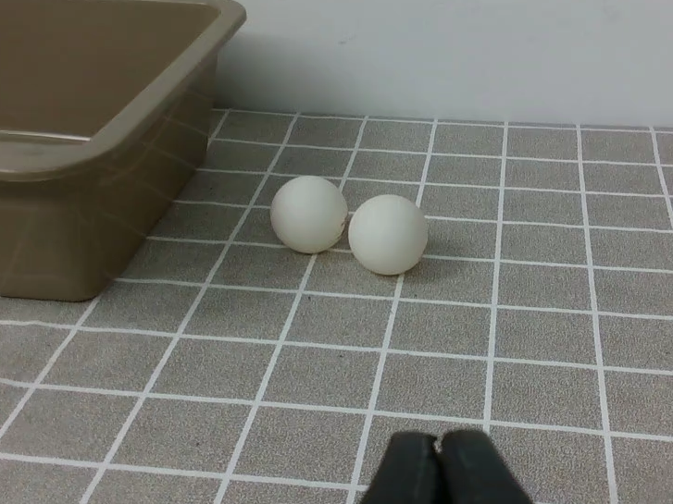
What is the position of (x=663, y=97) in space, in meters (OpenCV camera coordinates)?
(0.217, -0.103, 0.546)

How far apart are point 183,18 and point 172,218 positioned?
0.402ft

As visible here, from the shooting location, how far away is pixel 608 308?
1.315 feet

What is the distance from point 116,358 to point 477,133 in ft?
0.949

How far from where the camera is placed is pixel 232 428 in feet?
1.151

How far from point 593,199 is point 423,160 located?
111mm

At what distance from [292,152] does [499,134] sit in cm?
13.9

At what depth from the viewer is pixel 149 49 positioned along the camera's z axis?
530mm

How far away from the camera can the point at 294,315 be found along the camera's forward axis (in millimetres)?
411

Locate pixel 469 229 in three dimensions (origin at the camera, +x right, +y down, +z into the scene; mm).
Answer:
(74, -13, 465)

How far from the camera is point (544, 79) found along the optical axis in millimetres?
552

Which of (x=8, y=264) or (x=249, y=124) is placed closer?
(x=8, y=264)

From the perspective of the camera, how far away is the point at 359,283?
43.0cm

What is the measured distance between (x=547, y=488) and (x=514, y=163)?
261mm

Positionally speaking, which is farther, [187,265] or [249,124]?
[249,124]

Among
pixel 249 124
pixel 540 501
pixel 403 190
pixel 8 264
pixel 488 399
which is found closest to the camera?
pixel 540 501

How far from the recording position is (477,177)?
0.515 meters

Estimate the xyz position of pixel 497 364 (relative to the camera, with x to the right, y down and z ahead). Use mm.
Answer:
(72, 51, 372)

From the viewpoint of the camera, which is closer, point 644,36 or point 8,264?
point 8,264

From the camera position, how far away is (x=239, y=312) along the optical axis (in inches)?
16.34

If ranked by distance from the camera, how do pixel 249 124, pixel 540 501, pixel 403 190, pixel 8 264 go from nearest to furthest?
pixel 540 501, pixel 8 264, pixel 403 190, pixel 249 124

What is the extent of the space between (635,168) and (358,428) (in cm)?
27.3

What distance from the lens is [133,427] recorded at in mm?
355
